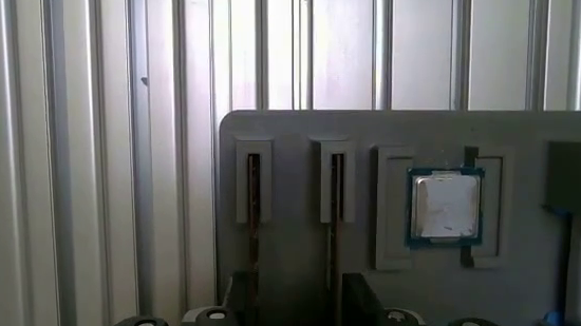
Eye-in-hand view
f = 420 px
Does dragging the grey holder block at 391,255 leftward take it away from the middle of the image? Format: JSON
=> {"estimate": "no"}
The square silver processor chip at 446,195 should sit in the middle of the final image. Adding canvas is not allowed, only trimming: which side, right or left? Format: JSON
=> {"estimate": "left"}
